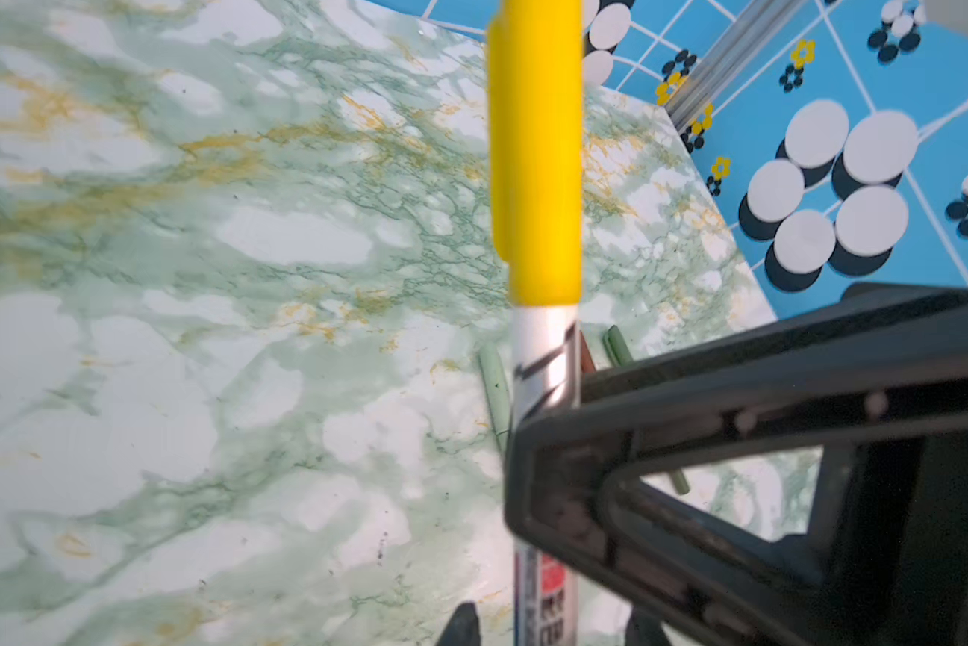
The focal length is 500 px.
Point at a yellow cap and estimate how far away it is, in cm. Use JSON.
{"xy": [536, 82], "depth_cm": 6.4}
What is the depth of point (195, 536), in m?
0.210
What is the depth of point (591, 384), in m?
0.076
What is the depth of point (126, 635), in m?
0.186
